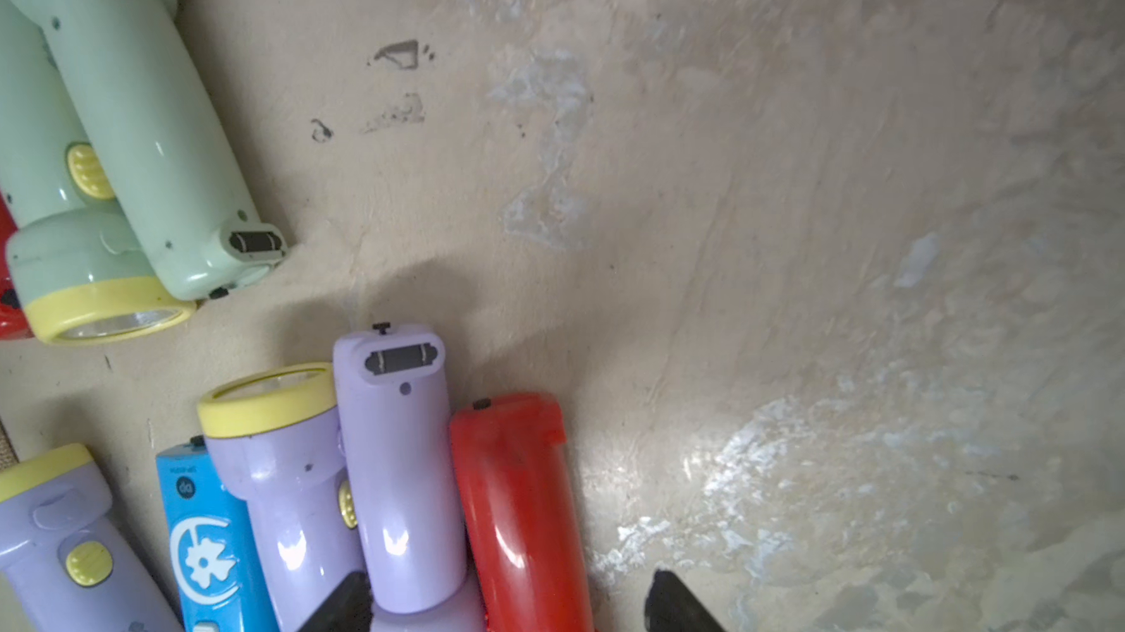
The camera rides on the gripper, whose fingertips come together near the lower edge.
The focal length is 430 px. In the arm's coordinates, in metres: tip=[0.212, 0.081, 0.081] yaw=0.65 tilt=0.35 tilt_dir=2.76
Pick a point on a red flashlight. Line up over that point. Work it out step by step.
Red flashlight: at (521, 531)
Spot straight below the gripper: (535, 524)
Error right in the image ≈ -0.005 m
Error up in the image ≈ -0.003 m
Image right, in the arm's axes = (cos(yaw), sin(yaw)) = (cos(0.65), sin(0.65)) = (0.796, 0.605)
Image up, in the arm's axes = (-sin(yaw), cos(yaw)) = (-0.605, 0.796)
Move = error right × image right + error up × image up = -0.005 × (0.796, 0.605) + (-0.003) × (-0.605, 0.796) = (-0.002, -0.005) m
Target = tip + move = (0.212, 0.081) + (-0.002, -0.005) = (0.210, 0.076) m
Distance to move = √((-0.002)² + (-0.005)²) = 0.005 m
Lined up already (within 0.02 m)? 0.005 < 0.02, so yes
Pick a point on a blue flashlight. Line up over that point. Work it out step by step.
Blue flashlight: at (206, 563)
Spot straight below the gripper: (535, 524)
Error right in the image ≈ -0.126 m
Error up in the image ≈ -0.031 m
Image right, in the arm's axes = (cos(yaw), sin(yaw)) = (cos(0.65), sin(0.65)) = (0.796, 0.605)
Image up, in the arm's axes = (-sin(yaw), cos(yaw)) = (-0.605, 0.796)
Move = error right × image right + error up × image up = -0.126 × (0.796, 0.605) + (-0.031) × (-0.605, 0.796) = (-0.082, -0.101) m
Target = tip + move = (0.212, 0.081) + (-0.082, -0.101) = (0.130, -0.020) m
Distance to move = √((-0.082)² + (-0.101)²) = 0.130 m
Lined up already (within 0.02 m)? 0.130 ≥ 0.02, so no
